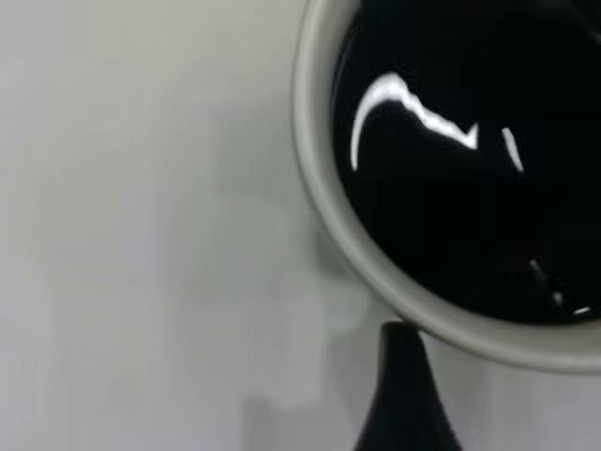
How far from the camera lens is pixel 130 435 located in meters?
0.211

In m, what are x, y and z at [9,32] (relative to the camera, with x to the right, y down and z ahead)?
(-0.110, -0.075, 0.216)

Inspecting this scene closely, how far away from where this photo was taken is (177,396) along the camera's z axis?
20.8cm

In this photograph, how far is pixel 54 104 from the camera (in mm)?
213

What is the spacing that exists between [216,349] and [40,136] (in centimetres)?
10.2

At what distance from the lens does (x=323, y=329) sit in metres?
0.197

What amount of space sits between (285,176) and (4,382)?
13.3cm

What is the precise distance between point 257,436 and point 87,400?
0.065 metres

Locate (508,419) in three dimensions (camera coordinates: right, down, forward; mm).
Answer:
(65, 60, 186)

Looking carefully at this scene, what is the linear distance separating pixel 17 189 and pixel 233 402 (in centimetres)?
11.3

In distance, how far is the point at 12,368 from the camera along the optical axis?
219 millimetres

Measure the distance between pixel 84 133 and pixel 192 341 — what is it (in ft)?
0.280

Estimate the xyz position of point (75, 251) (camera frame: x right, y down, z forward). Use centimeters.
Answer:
(-8.5, 0.7, 21.3)

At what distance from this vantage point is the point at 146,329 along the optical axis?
0.687 ft

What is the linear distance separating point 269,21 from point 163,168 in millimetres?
63

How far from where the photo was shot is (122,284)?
8.26 inches

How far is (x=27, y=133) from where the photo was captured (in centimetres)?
21.6

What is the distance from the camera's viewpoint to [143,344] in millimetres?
210
